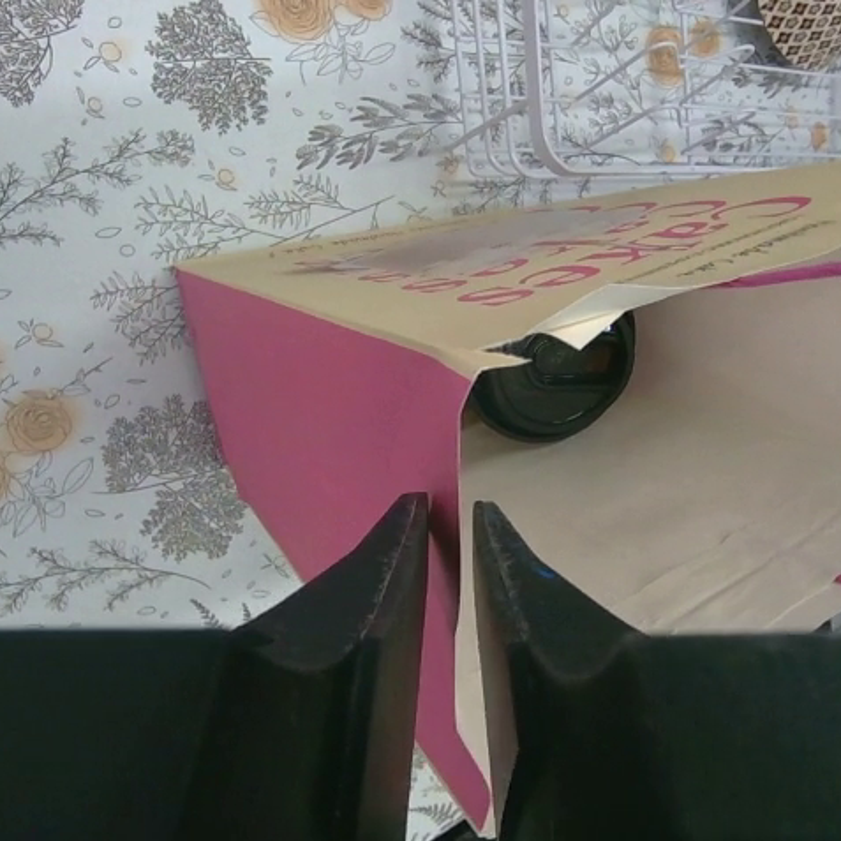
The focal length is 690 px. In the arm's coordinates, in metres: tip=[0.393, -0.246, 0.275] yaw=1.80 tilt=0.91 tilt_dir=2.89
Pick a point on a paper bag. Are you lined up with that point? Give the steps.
Paper bag: pixel (780, 450)
Spot straight below the gripper: (347, 473)
Offset right in the picture ≈ 0.181 m
Offset up in the picture ≈ -0.004 m
Picture right, in the arm's axes = (cos(yaw), sin(yaw)) = (cos(1.80), sin(1.80)) = (-0.227, 0.974)
Picture up, in the arm's axes = (-sin(yaw), cos(yaw)) = (-0.974, -0.227)
Move = offset right × picture right + offset up × picture up = 0.181 × (-0.227, 0.974) + (-0.004) × (-0.974, -0.227) = (-0.037, 0.177) m
New position = tip + move = (0.393, -0.246) + (-0.037, 0.177) = (0.356, -0.069) m
Length of the move = √((-0.037)² + 0.177²) = 0.181 m
Lined up (within 0.02 m)? 0.181 ≥ 0.02, so no
